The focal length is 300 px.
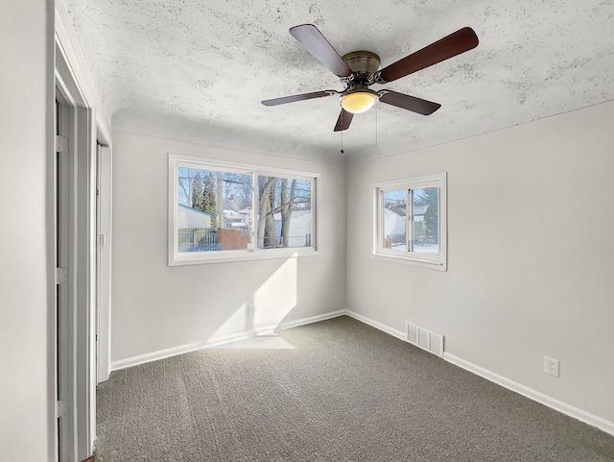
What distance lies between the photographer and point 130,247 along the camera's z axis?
287cm

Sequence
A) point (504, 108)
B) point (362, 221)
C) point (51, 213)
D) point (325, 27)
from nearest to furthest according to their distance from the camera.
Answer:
point (51, 213) → point (325, 27) → point (504, 108) → point (362, 221)

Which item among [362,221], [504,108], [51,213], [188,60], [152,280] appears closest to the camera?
[51,213]

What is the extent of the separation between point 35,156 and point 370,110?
252 centimetres

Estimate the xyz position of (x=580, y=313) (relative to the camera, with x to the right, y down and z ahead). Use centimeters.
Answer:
(203, 61, 221)

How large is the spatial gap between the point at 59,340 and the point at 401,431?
2201mm

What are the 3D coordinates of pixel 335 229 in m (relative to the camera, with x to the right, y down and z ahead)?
(0.41, -0.03, 4.36)

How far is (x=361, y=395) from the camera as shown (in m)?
2.46

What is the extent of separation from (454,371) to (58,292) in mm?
3207

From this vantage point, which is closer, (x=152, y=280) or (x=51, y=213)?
(x=51, y=213)

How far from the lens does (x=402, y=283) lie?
3607 mm

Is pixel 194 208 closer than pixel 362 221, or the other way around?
pixel 194 208

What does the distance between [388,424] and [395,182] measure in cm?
253

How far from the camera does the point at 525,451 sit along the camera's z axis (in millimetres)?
1870

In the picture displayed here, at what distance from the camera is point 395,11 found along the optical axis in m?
1.45

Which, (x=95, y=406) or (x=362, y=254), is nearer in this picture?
(x=95, y=406)

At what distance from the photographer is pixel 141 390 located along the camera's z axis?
2479mm

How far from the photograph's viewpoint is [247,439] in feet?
6.41

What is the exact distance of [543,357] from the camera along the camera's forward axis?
7.88ft

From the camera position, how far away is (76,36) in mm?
1490

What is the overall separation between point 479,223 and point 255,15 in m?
2.54

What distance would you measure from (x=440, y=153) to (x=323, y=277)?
2.19 metres

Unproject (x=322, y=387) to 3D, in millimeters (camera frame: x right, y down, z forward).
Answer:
(136, 1348, 2568)
